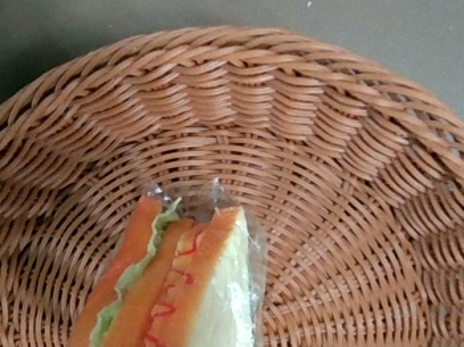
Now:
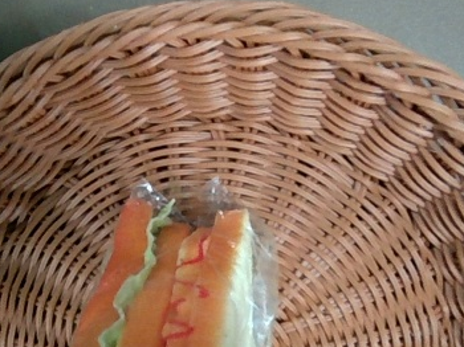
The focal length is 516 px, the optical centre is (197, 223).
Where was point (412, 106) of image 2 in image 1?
[390, 118]
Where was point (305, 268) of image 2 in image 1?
[299, 257]
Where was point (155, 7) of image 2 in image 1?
[169, 32]
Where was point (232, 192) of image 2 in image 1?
[234, 191]
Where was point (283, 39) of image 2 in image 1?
[278, 60]
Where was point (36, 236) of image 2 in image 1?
[61, 229]
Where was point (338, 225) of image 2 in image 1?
[328, 220]
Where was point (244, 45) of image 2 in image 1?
[245, 65]
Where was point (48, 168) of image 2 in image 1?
[73, 169]
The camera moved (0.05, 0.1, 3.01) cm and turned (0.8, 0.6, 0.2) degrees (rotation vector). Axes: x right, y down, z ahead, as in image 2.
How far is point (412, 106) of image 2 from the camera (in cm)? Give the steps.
In image 1: (390, 118)
Lens distortion: small
Corrected for the turn = (390, 118) rotated by (-0.8, -0.6, -0.2) degrees = (383, 125)
Shift in x = 383 - 412 = -29 px
Pixels from centre = 383 - 197 = 186 px
Depth = (focal length · move right - pixels from centre · move ahead) / shift = (516 · 0.05 - 186 · 3.01) / (-29) = (25.8 - 559.86) / (-29) = -534.06 / (-29) = 18.4 cm
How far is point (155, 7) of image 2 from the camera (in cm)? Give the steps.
In image 1: (169, 32)
Lens distortion: small
Corrected for the turn = (169, 32) rotated by (-0.8, -0.6, -0.2) degrees = (163, 40)
Shift in y = 40 - 7 = 33 px
Pixels from centre = 40 - 223 = -183 px
Depth = (focal length · move down - pixels from centre · move ahead) / shift = (516 · 0.1 - (-183) · 3.01) / 33 = (51.6 - (-550.83)) / 33 = 602.43 / 33 = 18.3 cm
